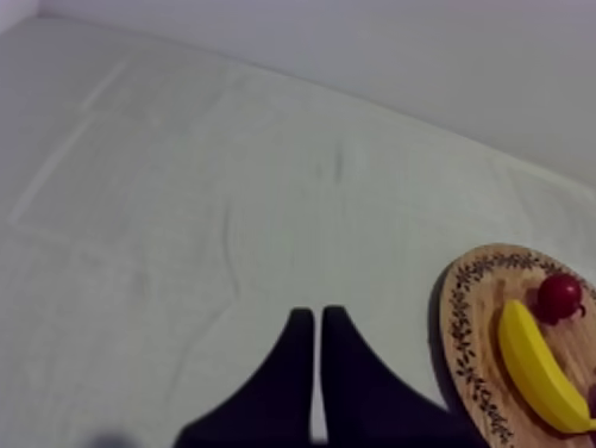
1. From the camera, how far is the spot at (198,229)? Roughly is fine.
0.40 metres
2. Determine whether the banana @ (533,364) is positioned at a distance of less than 0.6 metres from the camera. Return a boolean.
True
3. Distance of the spot at (198,186) from camera < 0.2 metres? Return a boolean.
False
